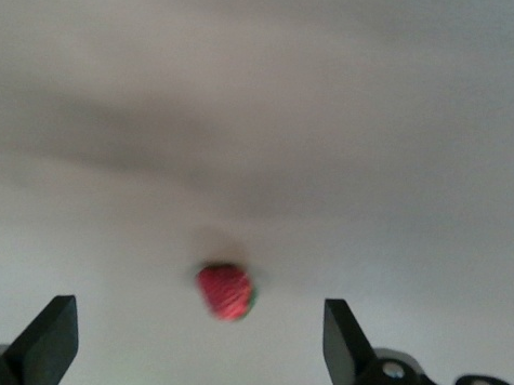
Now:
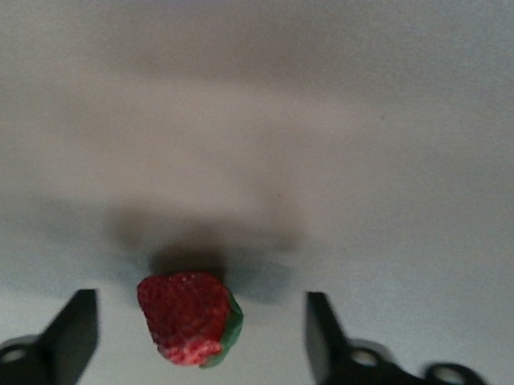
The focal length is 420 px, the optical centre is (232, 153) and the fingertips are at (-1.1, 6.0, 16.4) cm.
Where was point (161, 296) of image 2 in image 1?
[212, 283]
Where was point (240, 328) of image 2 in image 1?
[258, 297]
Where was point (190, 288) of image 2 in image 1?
[229, 278]
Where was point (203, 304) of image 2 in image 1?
[237, 287]
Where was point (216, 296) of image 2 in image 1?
[244, 282]
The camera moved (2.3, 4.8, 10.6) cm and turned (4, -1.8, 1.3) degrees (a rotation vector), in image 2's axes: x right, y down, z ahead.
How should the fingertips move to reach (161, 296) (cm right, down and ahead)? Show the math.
Same point in image 1: (212, 283)
Lens distortion: small
With the camera's turn undone = (212, 283) rotated by (-4, 1.8, -1.3) degrees = (228, 316)
Shift in x = 228 - 161 = 67 px
Pixels from centre = 228 - 232 = -4 px
Depth = (focal length · move right - pixels from centre · move ahead) / shift = (420 · 2.3 - (-4) · 10.6) / 67 = (966 - (-42.4)) / 67 = 1008.4 / 67 = 15.1 cm
Right of the camera = (x - centre x) · depth / focal length = (161 - 232) · 15.1 / 420 = -2.6 cm
Down from the camera = (y - centre y) · depth / focal length = (296 - 153) · 15.1 / 420 = 5.1 cm
Offset = (right, down, depth) - fingertips = (-2.6, 5.1, 15.1) - (-1.1, 6.0, 16.4) = (-1.5, -0.9, -1.3) cm
Between the fingers? yes
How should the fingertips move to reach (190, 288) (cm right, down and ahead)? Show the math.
Same point in image 1: (229, 278)
Lens distortion: small
With the camera's turn undone = (229, 278) rotated by (-4, 1.8, -1.3) degrees = (246, 311)
Shift in x = 246 - 190 = 56 px
Pixels from centre = 246 - 232 = 14 px
Depth = (focal length · move right - pixels from centre · move ahead) / shift = (420 · 2.3 - 14 · 10.6) / 56 = (966 - 148.4) / 56 = 817.6 / 56 = 14.6 cm
Right of the camera = (x - centre x) · depth / focal length = (190 - 232) · 14.6 / 420 = -1.5 cm
Down from the camera = (y - centre y) · depth / focal length = (288 - 153) · 14.6 / 420 = 4.7 cm
Offset = (right, down, depth) - fingertips = (-1.5, 4.7, 14.6) - (-1.1, 6.0, 16.4) = (-0.4, -1.3, -1.8) cm
Between the fingers? maybe
